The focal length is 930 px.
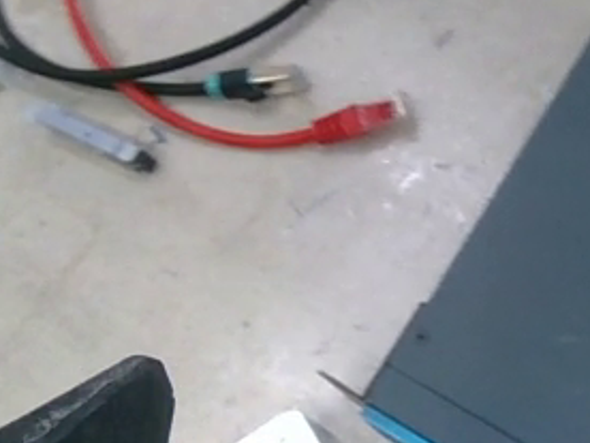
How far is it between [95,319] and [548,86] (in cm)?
22.0

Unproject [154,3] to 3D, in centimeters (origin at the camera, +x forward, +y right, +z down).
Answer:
(47.0, -6.5, -10.4)

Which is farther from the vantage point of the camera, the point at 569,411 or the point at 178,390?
the point at 178,390

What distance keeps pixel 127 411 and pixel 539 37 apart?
0.323 m

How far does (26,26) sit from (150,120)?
90mm

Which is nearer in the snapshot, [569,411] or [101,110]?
[569,411]

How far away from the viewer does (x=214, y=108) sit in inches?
17.25

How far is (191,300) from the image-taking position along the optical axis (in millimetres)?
405

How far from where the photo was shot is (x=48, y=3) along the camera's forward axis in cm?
48.7

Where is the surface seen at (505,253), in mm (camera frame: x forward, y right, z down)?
(329, 76, 11)

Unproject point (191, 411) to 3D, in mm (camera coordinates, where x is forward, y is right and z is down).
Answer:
(386, -41, 78)

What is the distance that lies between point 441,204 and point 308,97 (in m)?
0.082

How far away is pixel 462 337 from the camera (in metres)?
0.322

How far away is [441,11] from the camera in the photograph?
1.398 ft

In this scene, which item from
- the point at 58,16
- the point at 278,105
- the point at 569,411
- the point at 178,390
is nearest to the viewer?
the point at 569,411

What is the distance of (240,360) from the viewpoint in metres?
0.389

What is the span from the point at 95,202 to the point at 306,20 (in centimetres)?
12.7

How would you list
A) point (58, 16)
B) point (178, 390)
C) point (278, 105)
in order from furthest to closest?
1. point (58, 16)
2. point (278, 105)
3. point (178, 390)

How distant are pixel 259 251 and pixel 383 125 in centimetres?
7.6

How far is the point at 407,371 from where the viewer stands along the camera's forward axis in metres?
0.323

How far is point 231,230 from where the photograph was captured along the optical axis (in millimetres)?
412

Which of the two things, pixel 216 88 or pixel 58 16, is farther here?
pixel 58 16

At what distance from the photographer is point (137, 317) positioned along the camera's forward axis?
1.342ft
